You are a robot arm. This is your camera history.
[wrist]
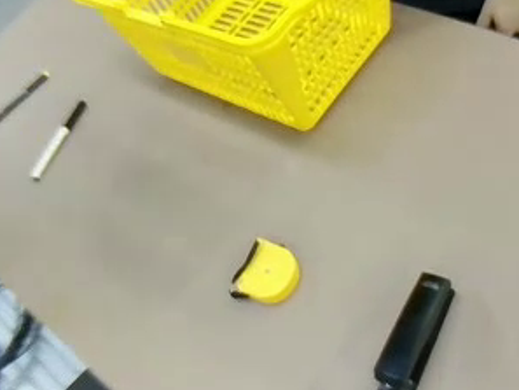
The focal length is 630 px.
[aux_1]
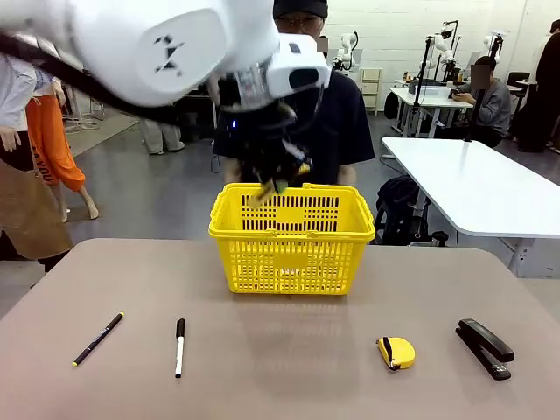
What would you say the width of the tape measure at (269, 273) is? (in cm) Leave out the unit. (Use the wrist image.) 5.9
